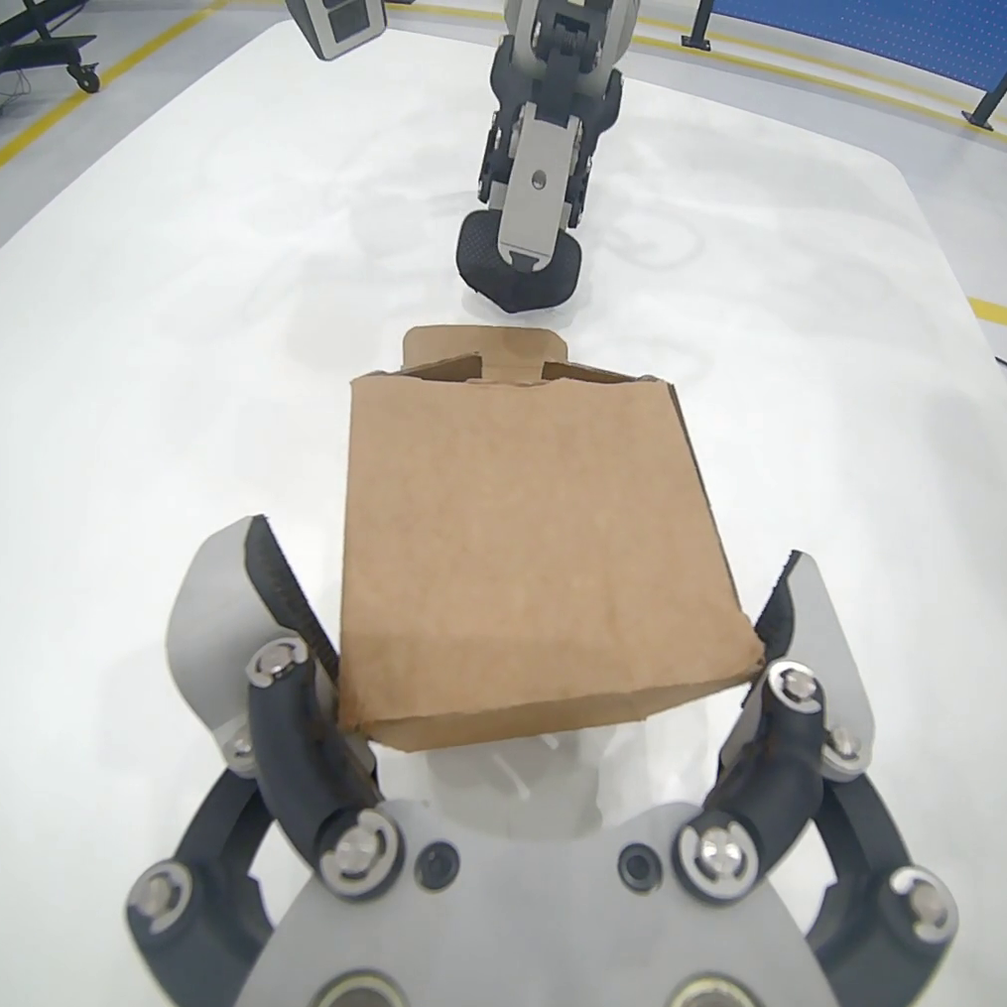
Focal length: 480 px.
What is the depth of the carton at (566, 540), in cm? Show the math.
True size ≈ 7.8 cm
Edges: (343, 568), (715, 522)
Size in the image = √((715 − 343)² + (568 − 522)²) = 375 px
Distance = focal length × true size / size in the image = 480 × 7.8 / 375 = 10.0 cm
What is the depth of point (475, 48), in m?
0.40
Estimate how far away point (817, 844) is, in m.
0.15
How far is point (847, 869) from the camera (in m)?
0.07
